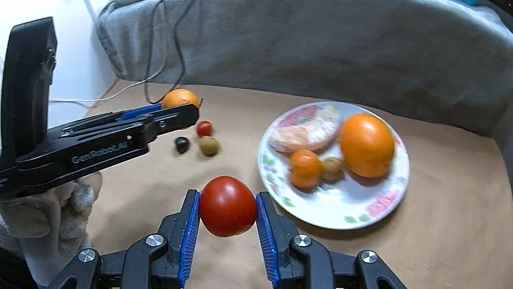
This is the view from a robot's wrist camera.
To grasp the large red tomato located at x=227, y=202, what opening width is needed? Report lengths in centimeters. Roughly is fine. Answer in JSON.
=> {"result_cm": 3}
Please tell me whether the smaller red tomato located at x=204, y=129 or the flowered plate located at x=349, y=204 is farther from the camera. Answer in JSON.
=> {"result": "smaller red tomato"}
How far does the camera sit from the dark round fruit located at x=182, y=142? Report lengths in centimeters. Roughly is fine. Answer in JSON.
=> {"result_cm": 32}
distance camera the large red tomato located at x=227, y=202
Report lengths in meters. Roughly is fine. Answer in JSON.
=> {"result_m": 0.11}
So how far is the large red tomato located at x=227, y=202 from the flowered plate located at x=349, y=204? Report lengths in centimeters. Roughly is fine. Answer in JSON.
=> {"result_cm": 17}
